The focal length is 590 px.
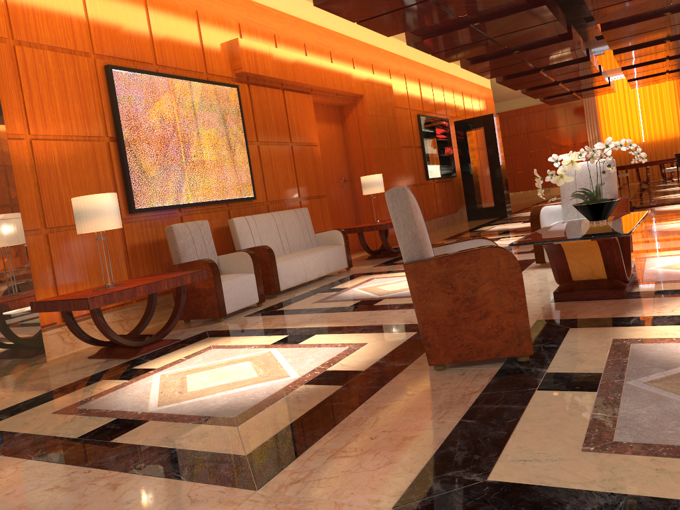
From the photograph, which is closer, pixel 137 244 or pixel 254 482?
pixel 254 482

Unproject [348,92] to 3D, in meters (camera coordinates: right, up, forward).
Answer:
(0.15, 2.33, 9.88)

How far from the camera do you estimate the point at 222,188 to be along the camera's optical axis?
6931 millimetres

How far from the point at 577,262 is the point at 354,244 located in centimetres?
657

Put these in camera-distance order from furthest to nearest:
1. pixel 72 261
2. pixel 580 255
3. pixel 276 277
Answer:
pixel 276 277
pixel 72 261
pixel 580 255

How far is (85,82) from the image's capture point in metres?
5.50

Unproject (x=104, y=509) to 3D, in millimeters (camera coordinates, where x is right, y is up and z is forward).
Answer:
(-813, -960, 2031)

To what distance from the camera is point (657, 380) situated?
7.99 ft

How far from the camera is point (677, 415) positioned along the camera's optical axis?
2.09 m

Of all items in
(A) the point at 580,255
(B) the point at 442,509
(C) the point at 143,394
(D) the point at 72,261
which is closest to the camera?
(B) the point at 442,509

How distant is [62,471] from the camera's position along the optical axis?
2.44m

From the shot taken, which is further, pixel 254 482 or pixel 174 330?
pixel 174 330

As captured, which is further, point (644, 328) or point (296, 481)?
point (644, 328)

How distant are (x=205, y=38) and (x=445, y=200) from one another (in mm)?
8132

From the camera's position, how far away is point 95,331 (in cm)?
536

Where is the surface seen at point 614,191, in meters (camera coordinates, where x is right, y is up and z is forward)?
(2.62, 0.38, 5.62)

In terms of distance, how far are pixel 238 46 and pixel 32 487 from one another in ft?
19.9

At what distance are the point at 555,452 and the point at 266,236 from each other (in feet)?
17.8

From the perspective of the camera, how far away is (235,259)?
19.7 feet

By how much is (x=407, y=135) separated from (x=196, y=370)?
9.26 metres

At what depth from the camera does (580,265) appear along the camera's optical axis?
413 centimetres

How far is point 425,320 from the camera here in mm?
2950

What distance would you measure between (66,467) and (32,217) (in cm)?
302
